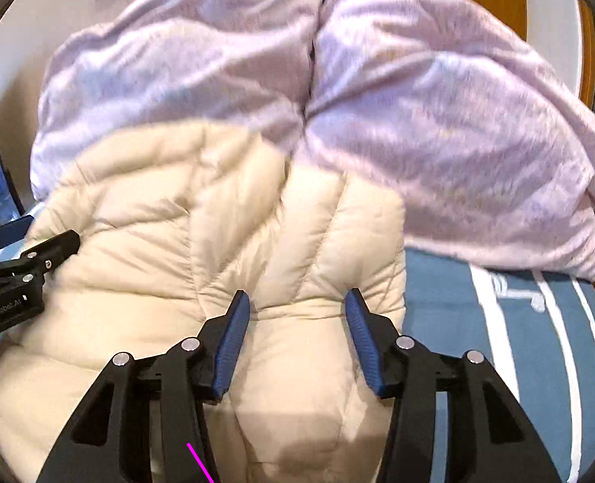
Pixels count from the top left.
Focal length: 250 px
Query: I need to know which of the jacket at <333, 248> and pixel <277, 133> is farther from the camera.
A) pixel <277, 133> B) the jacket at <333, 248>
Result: A) pixel <277, 133>
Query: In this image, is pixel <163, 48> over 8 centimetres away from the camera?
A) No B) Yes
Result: B) Yes
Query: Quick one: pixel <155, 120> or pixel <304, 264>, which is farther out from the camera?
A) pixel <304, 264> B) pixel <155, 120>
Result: B) pixel <155, 120>
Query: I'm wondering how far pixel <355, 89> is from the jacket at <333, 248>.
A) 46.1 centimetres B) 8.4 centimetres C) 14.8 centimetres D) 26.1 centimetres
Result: C) 14.8 centimetres
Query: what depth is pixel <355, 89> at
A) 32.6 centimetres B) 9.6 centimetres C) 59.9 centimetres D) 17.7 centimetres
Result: D) 17.7 centimetres
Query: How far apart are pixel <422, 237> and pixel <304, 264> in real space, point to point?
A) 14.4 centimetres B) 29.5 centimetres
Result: A) 14.4 centimetres
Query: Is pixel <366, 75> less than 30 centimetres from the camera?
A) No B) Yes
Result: B) Yes
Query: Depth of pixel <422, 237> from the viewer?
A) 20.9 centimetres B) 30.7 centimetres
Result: A) 20.9 centimetres
